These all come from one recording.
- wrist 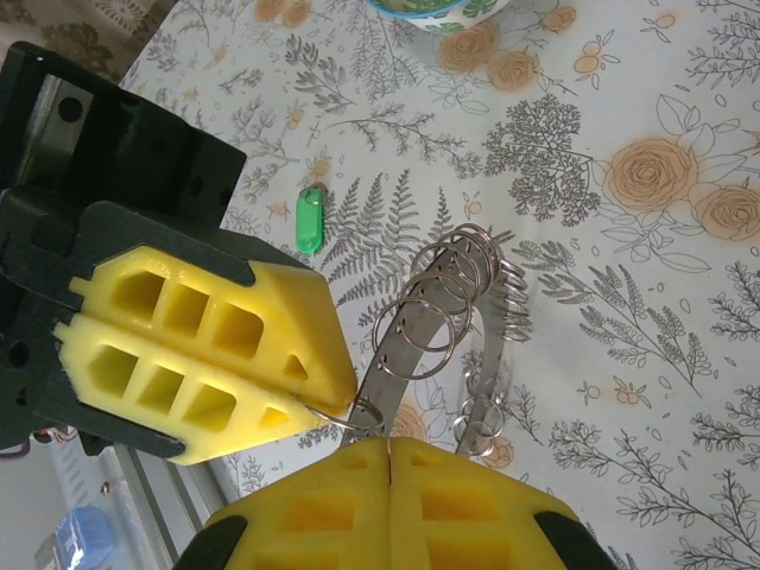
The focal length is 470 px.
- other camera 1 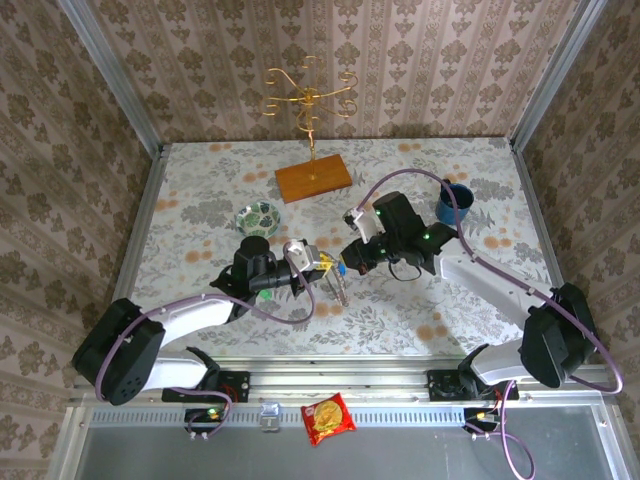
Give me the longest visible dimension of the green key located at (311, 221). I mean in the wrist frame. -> I make the green key located at (311, 221) about 51 mm.
